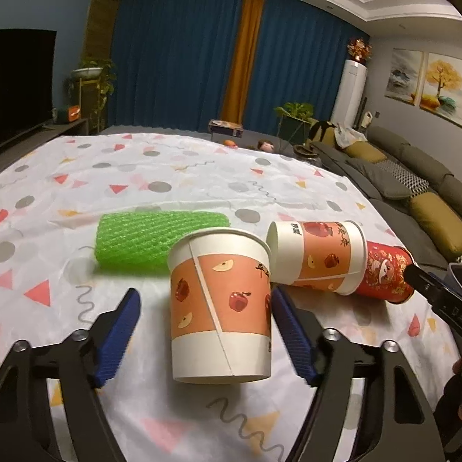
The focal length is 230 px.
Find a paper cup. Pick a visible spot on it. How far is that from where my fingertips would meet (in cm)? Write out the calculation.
Where the fingertips would meet: at (206, 294), depth ≈ 13.1 cm
Paper cup: at (219, 282), depth ≈ 11.0 cm
Ahead = object depth − fingertip depth = 11.0 − 13.1 = -2.1 cm
Right of the fingertips ≈ 0.7 cm
Down from the fingertips ≈ -1.2 cm
Distance = √(ahead² + right² + down²) = √((-2.1)² + 0.7² + (-1.2)²) = 2.5 cm
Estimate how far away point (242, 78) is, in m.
2.435
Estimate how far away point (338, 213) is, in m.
0.324
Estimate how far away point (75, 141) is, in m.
0.423
